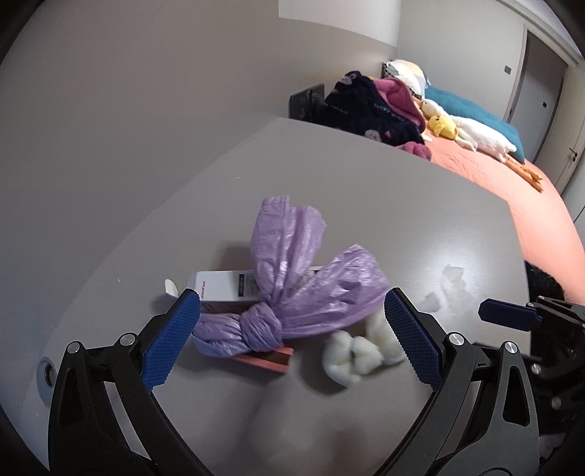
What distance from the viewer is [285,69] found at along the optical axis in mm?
358

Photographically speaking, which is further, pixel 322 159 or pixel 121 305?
pixel 322 159

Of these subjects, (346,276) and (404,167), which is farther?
(404,167)

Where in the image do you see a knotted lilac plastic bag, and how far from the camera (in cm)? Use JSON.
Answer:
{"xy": [296, 293], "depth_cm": 14.1}

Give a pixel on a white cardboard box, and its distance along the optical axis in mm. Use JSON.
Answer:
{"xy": [223, 287], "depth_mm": 158}

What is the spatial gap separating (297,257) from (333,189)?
14.4 cm

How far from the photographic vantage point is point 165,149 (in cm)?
22.6

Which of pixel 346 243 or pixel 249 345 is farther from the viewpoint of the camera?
pixel 346 243

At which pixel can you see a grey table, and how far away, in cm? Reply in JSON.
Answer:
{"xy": [421, 205], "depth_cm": 26.0}

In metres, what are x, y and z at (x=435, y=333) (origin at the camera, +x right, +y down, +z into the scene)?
(0.054, 0.038, 0.067)

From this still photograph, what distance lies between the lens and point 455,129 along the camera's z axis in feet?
3.339

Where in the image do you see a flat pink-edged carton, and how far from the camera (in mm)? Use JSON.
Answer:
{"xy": [267, 357], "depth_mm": 133}

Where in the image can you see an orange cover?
[512,183]

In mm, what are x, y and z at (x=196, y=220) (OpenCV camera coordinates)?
(-109, -15, 237)

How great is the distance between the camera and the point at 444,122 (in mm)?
1029

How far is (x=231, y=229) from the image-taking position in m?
0.229

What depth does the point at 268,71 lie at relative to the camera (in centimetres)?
32.1

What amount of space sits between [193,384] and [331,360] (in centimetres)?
10.6

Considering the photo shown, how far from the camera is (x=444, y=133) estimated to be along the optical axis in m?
1.050

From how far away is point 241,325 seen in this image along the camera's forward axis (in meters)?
0.128

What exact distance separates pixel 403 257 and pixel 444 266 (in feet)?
0.175

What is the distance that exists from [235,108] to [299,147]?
0.394 ft
